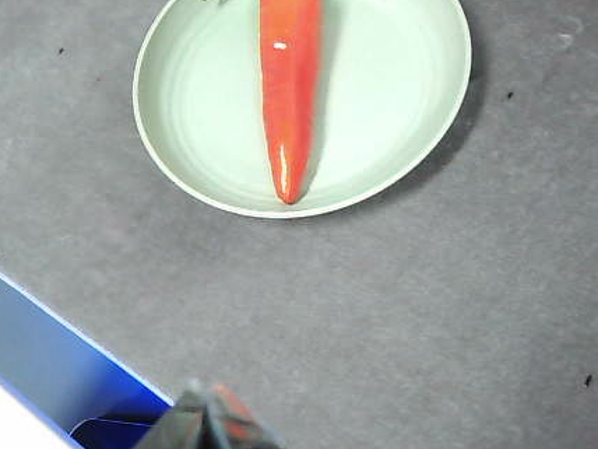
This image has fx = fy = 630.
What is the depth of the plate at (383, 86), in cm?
36.5
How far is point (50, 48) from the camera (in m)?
0.459
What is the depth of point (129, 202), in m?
0.402
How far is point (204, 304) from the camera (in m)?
0.368
